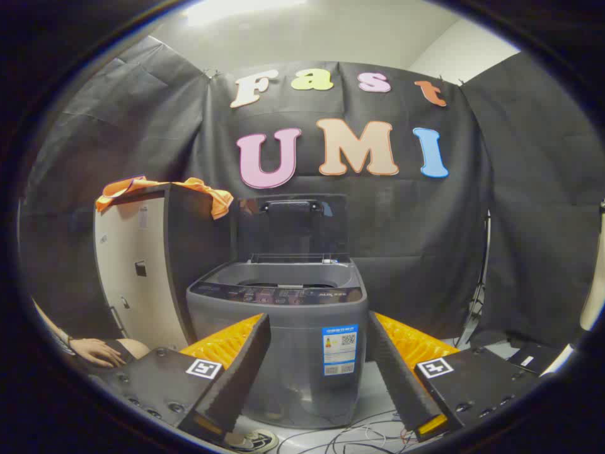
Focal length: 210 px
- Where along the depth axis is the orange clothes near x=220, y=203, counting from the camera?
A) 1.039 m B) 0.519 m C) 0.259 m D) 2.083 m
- B
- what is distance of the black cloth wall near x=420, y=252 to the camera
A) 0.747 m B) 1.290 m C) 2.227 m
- A
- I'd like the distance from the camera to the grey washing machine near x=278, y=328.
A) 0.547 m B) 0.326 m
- B
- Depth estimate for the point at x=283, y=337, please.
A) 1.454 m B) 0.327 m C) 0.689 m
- B
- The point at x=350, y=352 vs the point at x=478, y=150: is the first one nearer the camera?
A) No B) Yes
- B
